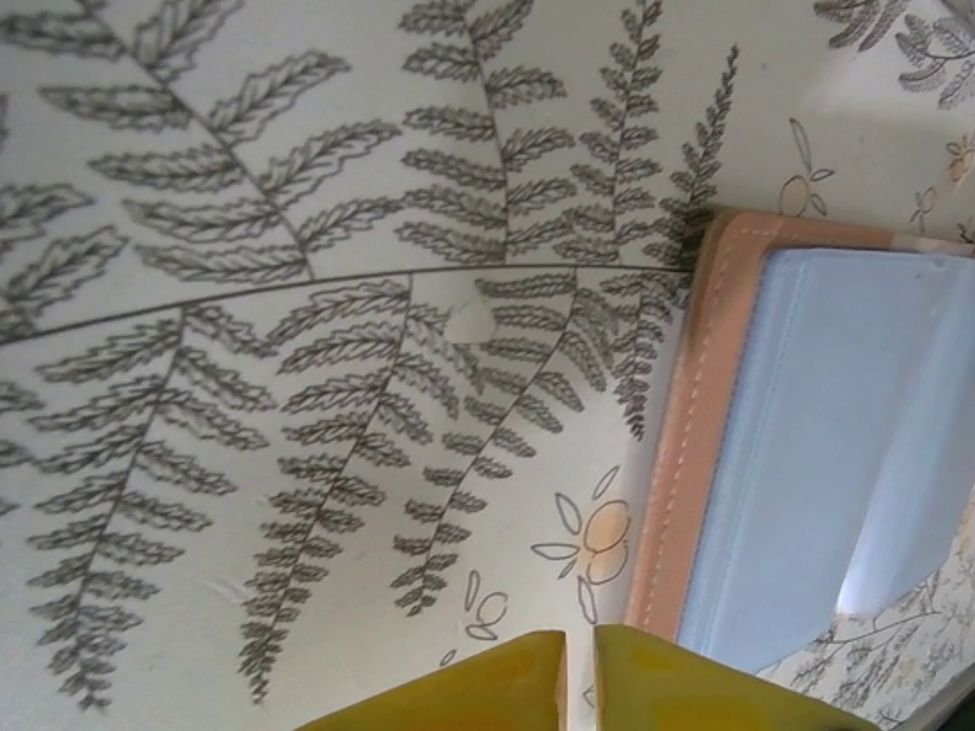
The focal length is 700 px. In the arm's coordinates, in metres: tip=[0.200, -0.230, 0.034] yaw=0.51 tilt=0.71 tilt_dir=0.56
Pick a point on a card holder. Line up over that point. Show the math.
Card holder: pixel (847, 443)
Where the gripper would land: (493, 588)
Gap right in the image ≈ 0.081 m
Gap up in the image ≈ 0.003 m
Image right, in the arm's axes = (cos(yaw), sin(yaw)) = (cos(0.51), sin(0.51)) = (0.873, 0.488)
Image up, in the arm's axes = (-sin(yaw), cos(yaw)) = (-0.488, 0.873)
Move = gap right × image right + gap up × image up = 0.081 × (0.873, 0.488) + 0.003 × (-0.488, 0.873) = (0.069, 0.042) m
New position = tip + move = (0.200, -0.230) + (0.069, 0.042) = (0.269, -0.188) m
Length of the move = √(0.069² + 0.042²) = 0.081 m
Lined up to begin with (within 0.02 m)? 0.081 ≥ 0.02, so no
